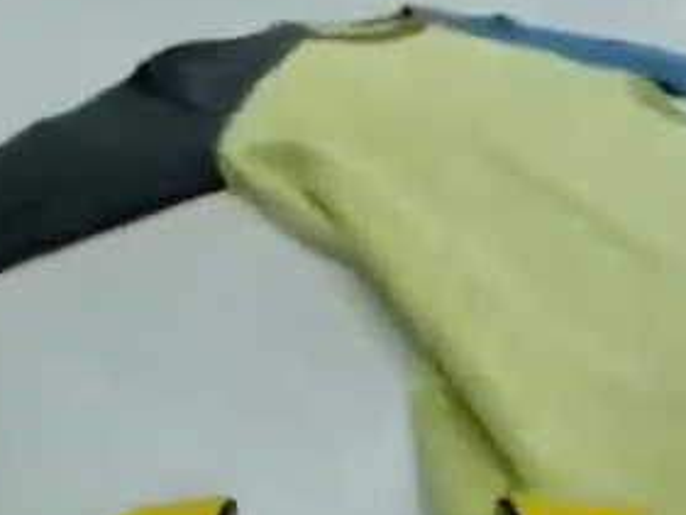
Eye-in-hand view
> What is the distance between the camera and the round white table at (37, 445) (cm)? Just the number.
14
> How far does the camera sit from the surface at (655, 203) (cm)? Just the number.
24
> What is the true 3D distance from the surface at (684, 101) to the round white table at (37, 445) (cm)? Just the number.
50
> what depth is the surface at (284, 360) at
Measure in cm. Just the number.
17
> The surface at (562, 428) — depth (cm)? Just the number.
15
